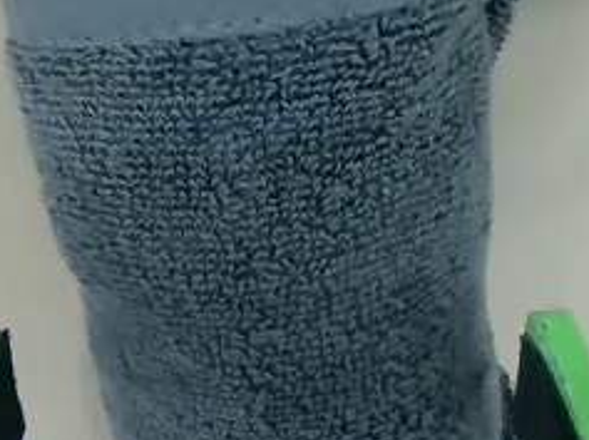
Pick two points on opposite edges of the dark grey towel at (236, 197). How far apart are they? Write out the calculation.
True span ≈ 7.3 cm
Endpoints: (45, 195), (489, 201)
Span in the image = sqrt((489 - 45)^2 + (201 - 195)^2) = 444 px
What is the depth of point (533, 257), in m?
0.22
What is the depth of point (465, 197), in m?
0.14
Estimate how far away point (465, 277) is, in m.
0.15
